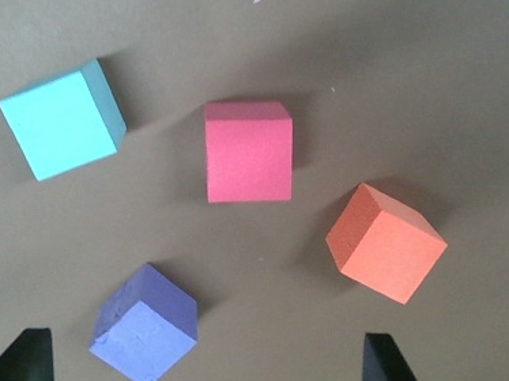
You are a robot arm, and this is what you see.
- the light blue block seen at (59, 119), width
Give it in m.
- 0.075 m
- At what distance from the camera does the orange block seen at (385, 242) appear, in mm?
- 398 mm
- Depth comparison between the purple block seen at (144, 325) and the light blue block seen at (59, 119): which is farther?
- the purple block
